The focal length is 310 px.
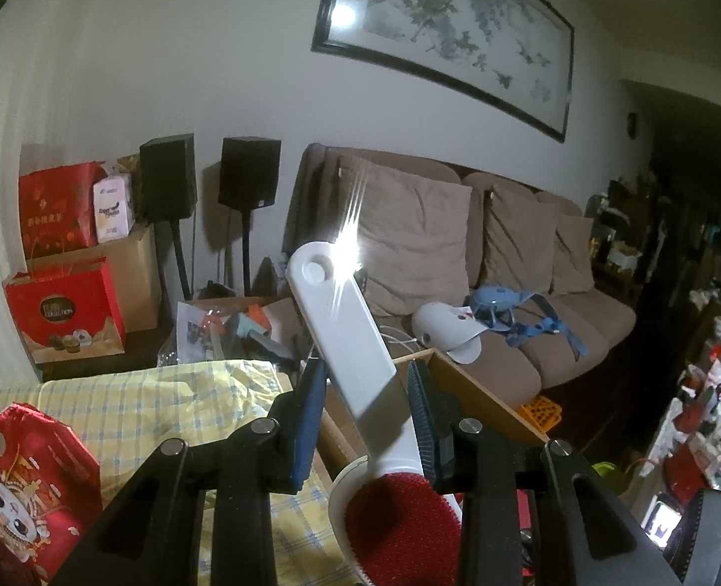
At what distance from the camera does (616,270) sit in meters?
1.575

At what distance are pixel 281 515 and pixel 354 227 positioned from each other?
79.9cm

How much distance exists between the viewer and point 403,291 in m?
0.963

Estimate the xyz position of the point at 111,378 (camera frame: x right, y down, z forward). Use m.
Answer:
(-0.384, 0.133, 0.344)

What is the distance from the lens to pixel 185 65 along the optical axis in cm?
70.0

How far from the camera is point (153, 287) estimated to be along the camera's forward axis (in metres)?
0.736

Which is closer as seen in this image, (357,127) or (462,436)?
(462,436)

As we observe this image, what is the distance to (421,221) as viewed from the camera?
1.012 m

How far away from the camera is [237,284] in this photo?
3.846 feet

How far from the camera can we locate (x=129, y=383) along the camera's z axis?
0.345 m

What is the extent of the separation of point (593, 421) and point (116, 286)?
1.965 meters

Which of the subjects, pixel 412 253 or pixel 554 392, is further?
pixel 554 392

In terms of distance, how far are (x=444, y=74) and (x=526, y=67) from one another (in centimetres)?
64.4

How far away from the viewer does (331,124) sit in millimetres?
1029

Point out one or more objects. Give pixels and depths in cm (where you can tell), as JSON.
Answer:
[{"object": "open cardboard box", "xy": [477, 393], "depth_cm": 42.0}, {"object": "yellow checked cloth", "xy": [144, 408], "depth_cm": 31.6}, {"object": "red gift bag", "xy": [20, 492]}, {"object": "white cap", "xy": [448, 328], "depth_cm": 80.7}, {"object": "white lint brush", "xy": [353, 328], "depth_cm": 11.8}, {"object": "brown sofa", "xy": [542, 358], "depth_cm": 87.7}]

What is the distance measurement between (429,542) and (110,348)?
2.686ft

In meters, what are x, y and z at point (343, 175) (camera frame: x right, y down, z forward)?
(-0.055, -0.378, 0.935)

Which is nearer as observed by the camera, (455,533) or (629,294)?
(455,533)
